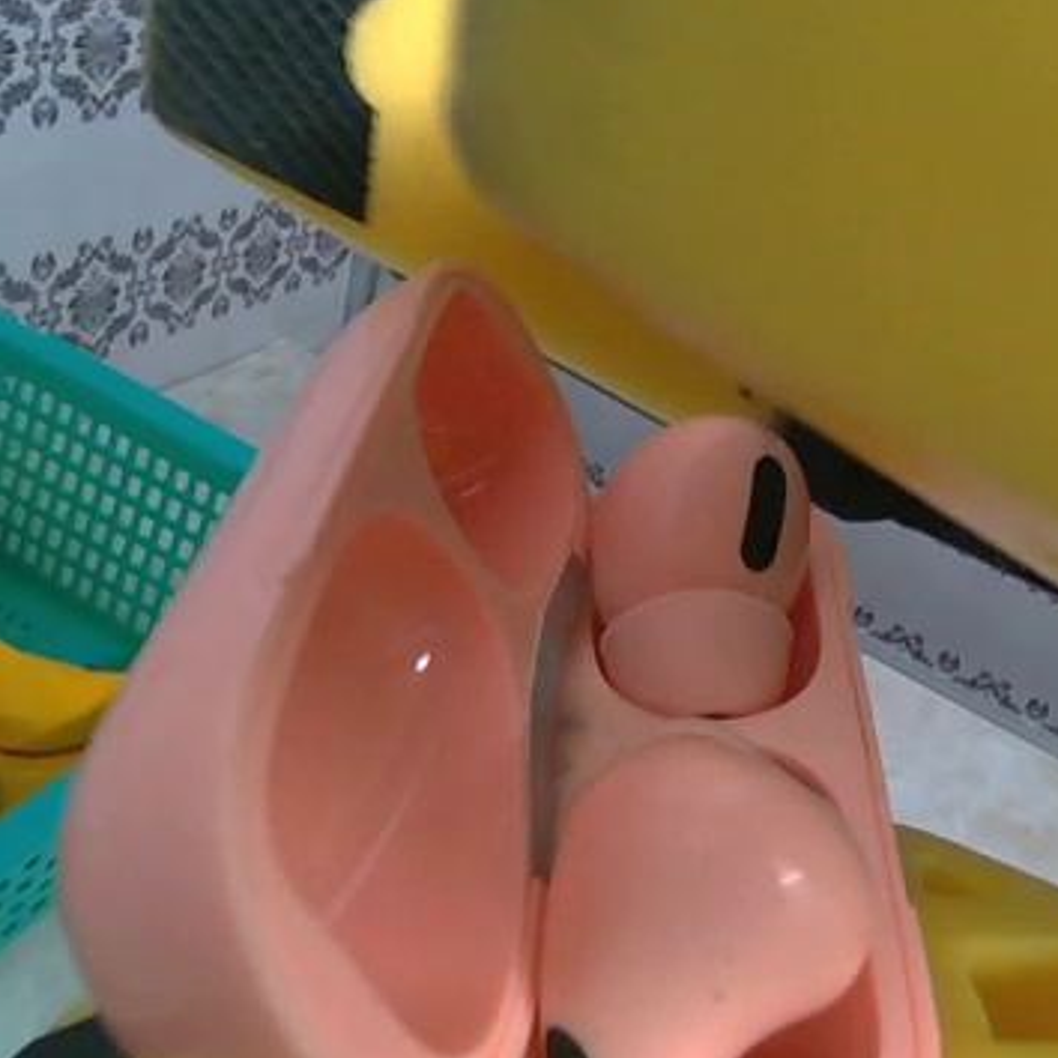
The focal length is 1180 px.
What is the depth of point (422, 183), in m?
0.08
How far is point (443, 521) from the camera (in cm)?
6.8
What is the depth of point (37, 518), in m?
0.51
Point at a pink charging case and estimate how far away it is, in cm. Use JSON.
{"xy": [306, 895], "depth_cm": 5.2}
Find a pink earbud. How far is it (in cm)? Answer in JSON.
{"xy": [709, 895], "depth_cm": 5.5}
